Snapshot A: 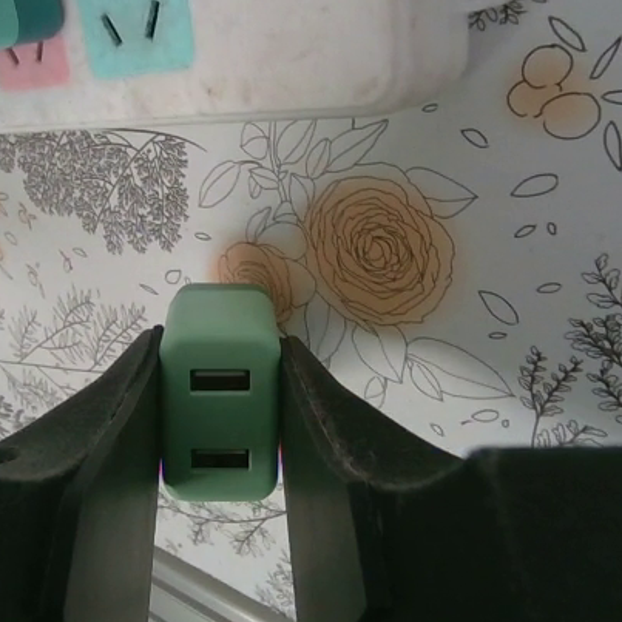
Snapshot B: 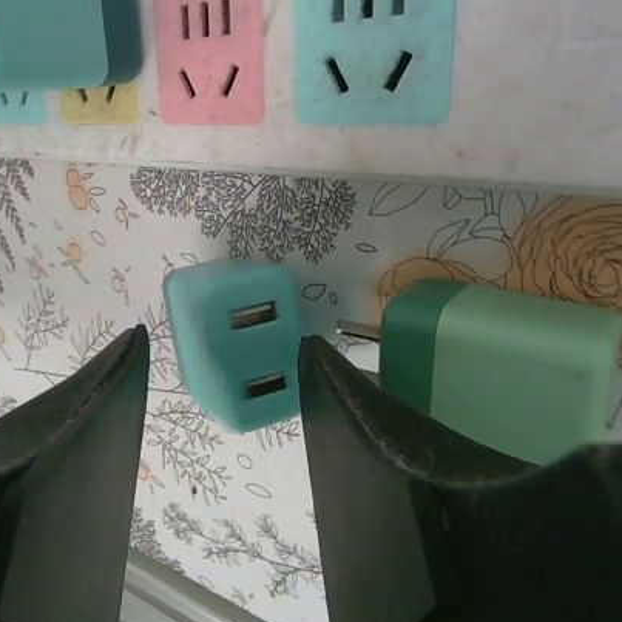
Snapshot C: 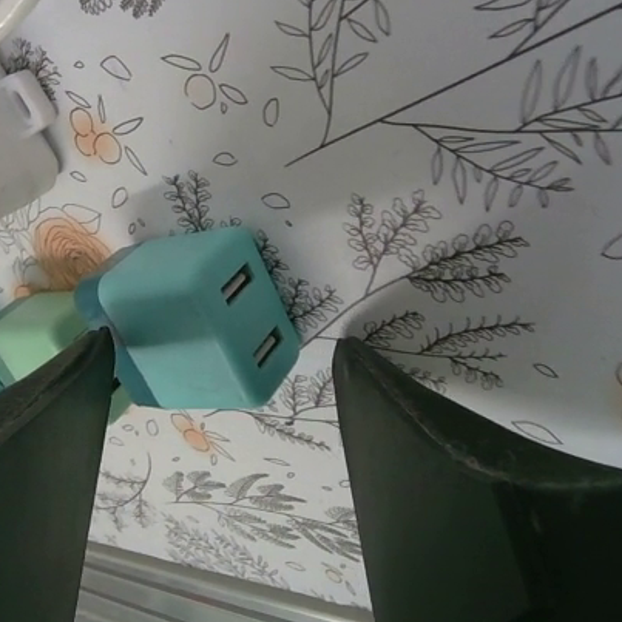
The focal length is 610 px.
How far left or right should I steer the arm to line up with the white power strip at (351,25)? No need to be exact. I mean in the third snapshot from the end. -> 2 cm right
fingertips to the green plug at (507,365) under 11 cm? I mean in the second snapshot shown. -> Yes
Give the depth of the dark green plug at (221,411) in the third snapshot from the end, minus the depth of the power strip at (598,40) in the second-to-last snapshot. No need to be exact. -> 3 cm
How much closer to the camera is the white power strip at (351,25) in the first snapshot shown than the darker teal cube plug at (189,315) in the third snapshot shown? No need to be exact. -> 4 cm
